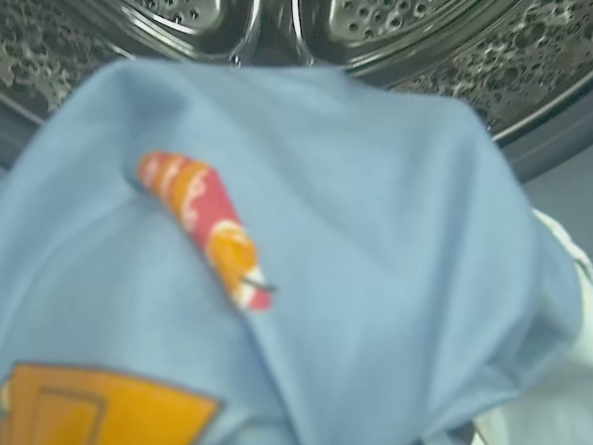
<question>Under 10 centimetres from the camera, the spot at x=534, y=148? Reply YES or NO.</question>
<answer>NO</answer>
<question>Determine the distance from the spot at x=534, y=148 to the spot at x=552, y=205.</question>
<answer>2.7 centimetres</answer>
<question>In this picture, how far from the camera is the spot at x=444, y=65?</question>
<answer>41.7 centimetres</answer>
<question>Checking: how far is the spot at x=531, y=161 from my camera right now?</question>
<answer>18.5 centimetres</answer>
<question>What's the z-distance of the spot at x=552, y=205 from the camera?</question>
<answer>17.1 centimetres</answer>
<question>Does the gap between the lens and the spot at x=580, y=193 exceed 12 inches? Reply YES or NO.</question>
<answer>NO</answer>
